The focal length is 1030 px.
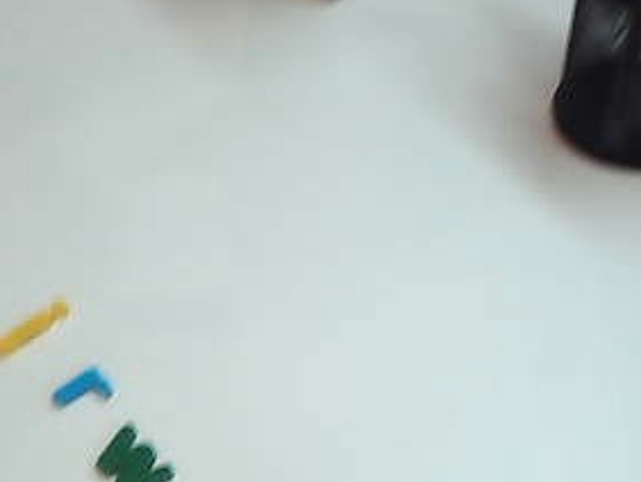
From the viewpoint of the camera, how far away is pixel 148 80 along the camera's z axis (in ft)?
1.940

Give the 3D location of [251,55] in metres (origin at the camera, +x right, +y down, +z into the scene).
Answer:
(-0.039, -0.104, 0.600)

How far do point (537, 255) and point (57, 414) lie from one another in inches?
9.14

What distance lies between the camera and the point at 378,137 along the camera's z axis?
0.550m

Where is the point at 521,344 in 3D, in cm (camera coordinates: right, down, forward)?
(8.9, 4.6, 45.7)

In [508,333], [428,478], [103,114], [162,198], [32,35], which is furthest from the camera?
[32,35]

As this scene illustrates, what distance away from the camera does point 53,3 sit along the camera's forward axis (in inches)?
25.28

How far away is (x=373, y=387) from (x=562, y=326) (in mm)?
90

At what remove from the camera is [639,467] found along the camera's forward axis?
16.26 inches

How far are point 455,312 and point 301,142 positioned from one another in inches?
5.38

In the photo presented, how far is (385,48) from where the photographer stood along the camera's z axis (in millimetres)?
594

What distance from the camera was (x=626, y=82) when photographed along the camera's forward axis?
1.657 ft

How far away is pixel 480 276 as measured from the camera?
0.484m

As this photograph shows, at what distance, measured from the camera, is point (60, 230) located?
521 mm

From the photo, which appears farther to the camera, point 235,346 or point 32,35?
point 32,35

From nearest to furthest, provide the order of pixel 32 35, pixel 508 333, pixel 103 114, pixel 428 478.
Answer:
pixel 428 478 < pixel 508 333 < pixel 103 114 < pixel 32 35

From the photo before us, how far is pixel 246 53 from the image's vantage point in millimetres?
600

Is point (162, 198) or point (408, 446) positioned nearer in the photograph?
point (408, 446)

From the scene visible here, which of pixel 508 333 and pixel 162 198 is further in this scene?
pixel 162 198

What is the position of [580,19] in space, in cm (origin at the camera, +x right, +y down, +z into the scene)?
(12.4, -10.5, 51.4)

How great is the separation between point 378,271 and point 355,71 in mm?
143

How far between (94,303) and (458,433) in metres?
0.184

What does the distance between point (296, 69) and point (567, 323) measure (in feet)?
0.721
